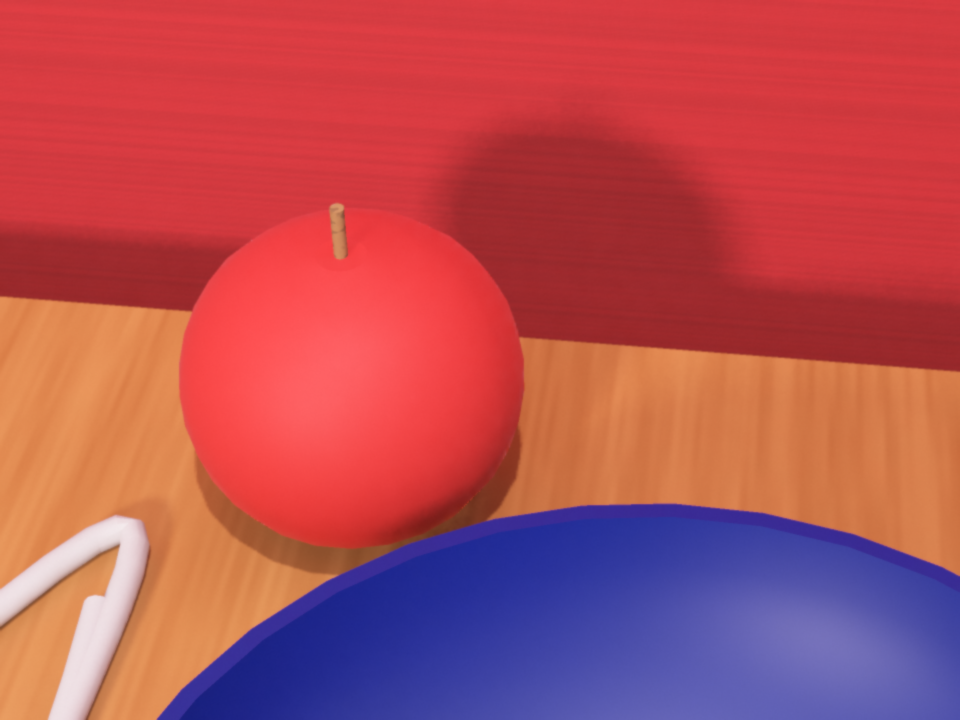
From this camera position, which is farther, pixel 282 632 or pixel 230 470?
pixel 230 470

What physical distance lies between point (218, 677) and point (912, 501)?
0.475 ft

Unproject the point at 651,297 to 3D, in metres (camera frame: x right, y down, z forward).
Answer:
(0.042, -0.015, 0.455)

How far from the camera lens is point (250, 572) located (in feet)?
1.142

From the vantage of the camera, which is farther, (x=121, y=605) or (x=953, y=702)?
(x=121, y=605)

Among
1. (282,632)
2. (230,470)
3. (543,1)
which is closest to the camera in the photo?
(282,632)

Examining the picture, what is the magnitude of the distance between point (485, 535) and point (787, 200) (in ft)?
0.525

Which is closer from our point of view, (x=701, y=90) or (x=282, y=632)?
(x=282, y=632)

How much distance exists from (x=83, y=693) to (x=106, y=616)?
0.65 inches

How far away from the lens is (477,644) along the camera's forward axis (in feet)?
1.000

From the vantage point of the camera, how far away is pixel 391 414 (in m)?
0.315

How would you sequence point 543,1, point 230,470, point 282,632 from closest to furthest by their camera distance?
point 282,632, point 230,470, point 543,1

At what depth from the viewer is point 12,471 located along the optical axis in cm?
36.9

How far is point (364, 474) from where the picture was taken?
0.318 meters

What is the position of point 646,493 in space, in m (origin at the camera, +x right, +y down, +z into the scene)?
(0.032, 0.026, 0.361)

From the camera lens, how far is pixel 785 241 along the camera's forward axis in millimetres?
438

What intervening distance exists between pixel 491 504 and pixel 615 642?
0.059 m

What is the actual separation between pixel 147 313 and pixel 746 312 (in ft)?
0.476

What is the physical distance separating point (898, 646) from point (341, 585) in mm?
88

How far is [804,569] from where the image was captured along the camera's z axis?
0.989 ft

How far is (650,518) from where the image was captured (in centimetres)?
30.3

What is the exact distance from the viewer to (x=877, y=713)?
0.299m

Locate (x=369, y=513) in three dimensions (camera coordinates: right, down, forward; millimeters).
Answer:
(-19, 26, 324)
